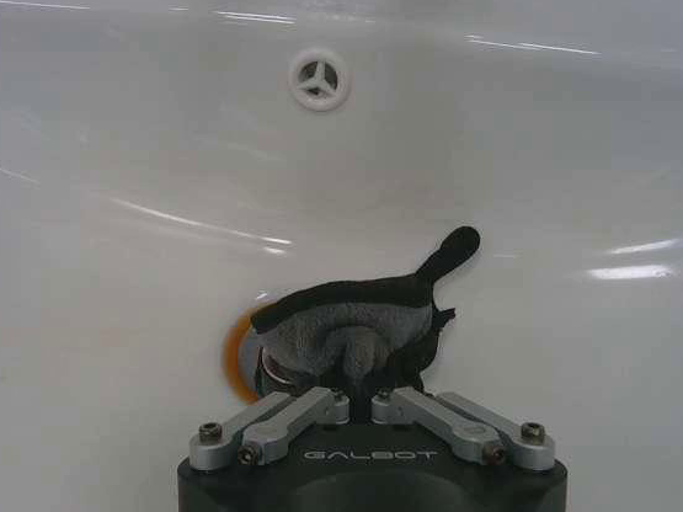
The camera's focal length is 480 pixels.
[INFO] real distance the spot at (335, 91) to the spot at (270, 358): 12.8cm
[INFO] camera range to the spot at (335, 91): 22.8cm
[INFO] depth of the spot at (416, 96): 22.6cm
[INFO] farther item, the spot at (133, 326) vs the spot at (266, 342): the spot at (133, 326)
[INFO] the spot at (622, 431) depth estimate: 22.6cm
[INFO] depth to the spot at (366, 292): 20.2cm
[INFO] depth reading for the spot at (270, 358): 21.9cm
